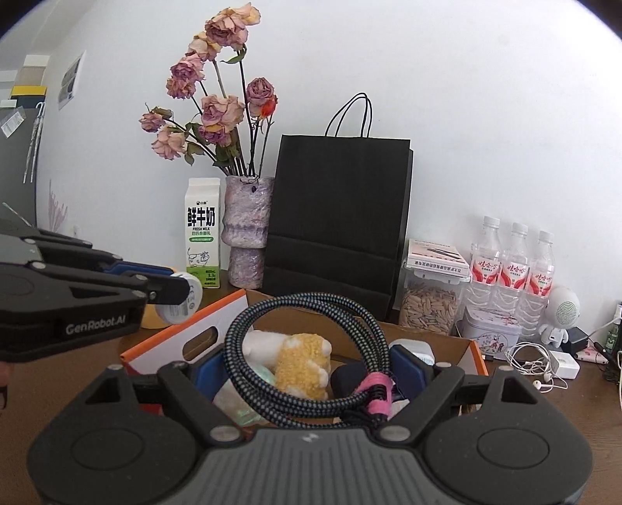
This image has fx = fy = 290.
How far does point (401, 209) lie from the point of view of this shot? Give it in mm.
439
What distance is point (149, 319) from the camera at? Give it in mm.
400
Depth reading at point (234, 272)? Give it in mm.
620
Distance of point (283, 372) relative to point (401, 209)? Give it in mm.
312
